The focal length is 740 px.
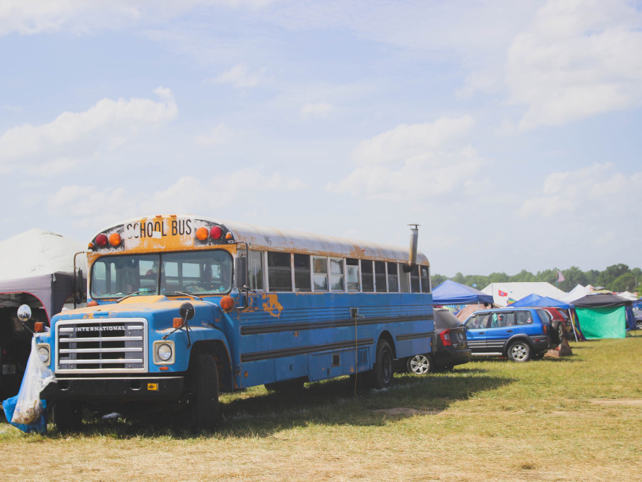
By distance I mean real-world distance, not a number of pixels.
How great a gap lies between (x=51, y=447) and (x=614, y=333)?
110 ft

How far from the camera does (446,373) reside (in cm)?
1793

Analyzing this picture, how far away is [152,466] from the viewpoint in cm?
734

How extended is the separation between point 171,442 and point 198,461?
1.28 m

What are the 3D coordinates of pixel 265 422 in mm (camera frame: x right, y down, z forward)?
(-762, 2475, 10068)

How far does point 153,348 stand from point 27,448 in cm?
183

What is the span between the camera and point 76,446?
337 inches

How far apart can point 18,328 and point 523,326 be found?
14568 mm

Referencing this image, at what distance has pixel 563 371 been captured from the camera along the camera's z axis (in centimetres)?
1768

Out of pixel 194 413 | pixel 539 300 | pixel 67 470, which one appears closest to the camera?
pixel 67 470

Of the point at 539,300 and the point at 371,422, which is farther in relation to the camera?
the point at 539,300

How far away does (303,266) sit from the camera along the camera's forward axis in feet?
38.5

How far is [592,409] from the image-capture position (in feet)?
36.9

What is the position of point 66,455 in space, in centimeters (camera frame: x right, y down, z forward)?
(-276, 233, 801)

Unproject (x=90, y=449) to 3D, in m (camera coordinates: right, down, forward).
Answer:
(-2.62, 2.36, 8.35)

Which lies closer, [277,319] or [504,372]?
[277,319]

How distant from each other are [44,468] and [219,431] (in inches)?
94.8

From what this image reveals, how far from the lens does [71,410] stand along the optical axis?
967 cm

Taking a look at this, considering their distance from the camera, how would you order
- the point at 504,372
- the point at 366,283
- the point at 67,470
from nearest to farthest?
the point at 67,470
the point at 366,283
the point at 504,372

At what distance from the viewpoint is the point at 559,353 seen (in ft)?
75.3

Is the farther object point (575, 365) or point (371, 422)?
point (575, 365)

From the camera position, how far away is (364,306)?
13659 mm

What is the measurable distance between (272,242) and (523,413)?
4474 millimetres
